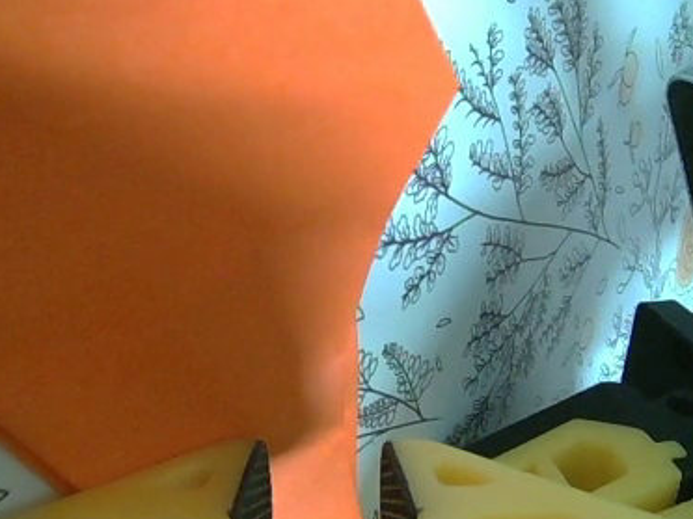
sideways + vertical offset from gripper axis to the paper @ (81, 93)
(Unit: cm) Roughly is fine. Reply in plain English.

It needs 2 centimeters left and 5 centimeters up.

